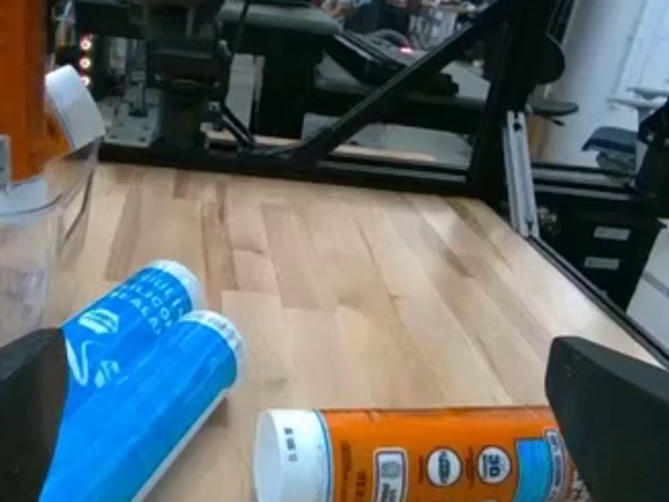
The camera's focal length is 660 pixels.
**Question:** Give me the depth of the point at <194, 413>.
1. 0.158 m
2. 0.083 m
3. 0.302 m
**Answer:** 3. 0.302 m

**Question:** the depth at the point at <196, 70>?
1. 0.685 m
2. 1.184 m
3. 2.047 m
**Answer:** 1. 0.685 m

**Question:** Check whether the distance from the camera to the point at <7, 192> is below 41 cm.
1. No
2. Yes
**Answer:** 2. Yes

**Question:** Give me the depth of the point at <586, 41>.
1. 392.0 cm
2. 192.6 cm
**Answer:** 1. 392.0 cm

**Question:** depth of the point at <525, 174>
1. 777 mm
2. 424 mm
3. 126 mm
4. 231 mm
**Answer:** 1. 777 mm

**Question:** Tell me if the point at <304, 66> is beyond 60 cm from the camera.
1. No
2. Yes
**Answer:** 2. Yes

